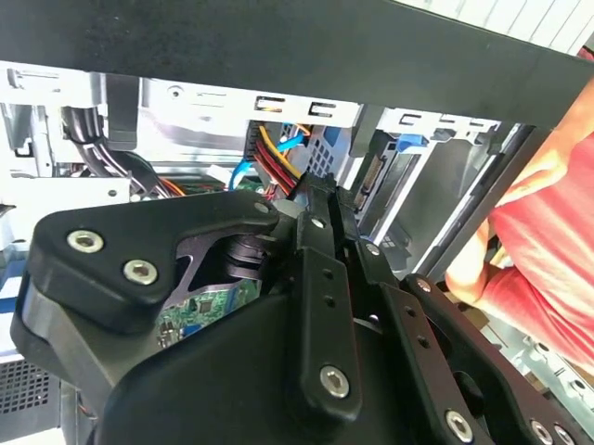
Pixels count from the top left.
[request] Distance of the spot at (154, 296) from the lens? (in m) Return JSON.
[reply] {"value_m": 0.071}
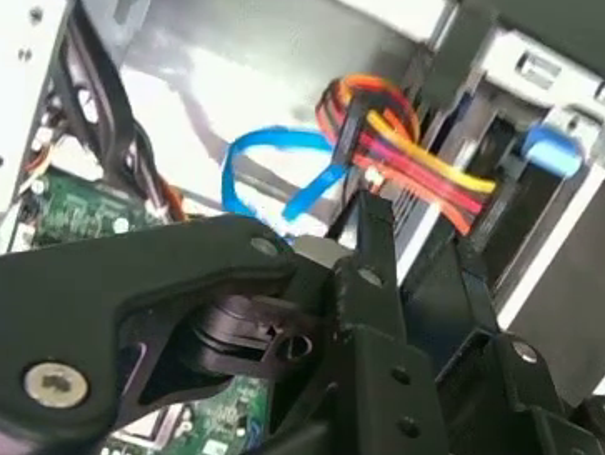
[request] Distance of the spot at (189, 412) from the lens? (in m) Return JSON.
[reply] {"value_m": 0.399}
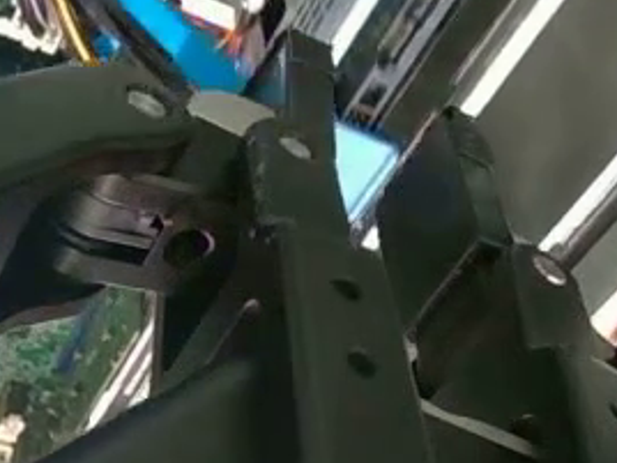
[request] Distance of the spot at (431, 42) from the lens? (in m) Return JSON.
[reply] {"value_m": 0.229}
